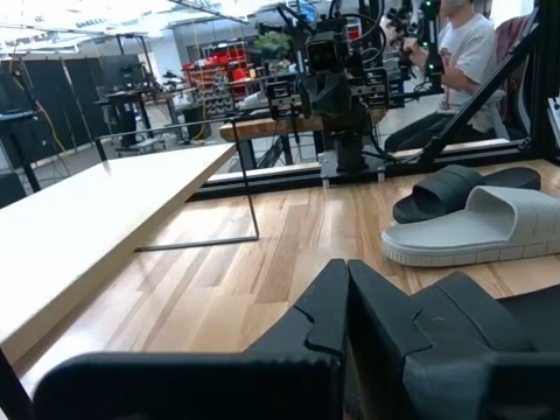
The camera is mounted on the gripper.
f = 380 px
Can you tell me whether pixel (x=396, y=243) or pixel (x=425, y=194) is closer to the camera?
Pixel (x=396, y=243).
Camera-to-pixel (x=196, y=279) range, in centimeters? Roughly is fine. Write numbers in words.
Fifty-one centimetres.
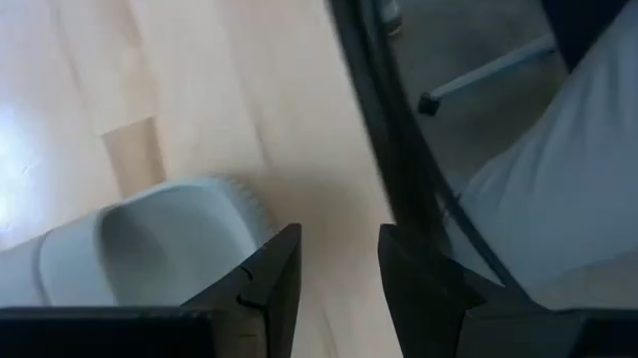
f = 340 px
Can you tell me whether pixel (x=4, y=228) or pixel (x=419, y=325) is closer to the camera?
Pixel (x=419, y=325).
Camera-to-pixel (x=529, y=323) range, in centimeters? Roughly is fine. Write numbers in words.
Four centimetres.
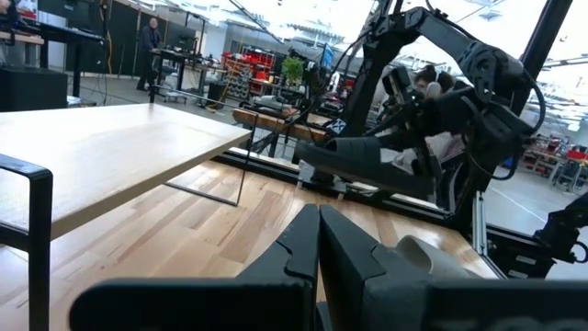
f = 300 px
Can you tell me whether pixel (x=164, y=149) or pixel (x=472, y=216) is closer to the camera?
Pixel (x=164, y=149).
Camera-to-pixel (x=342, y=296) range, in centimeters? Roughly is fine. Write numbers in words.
Seven centimetres.
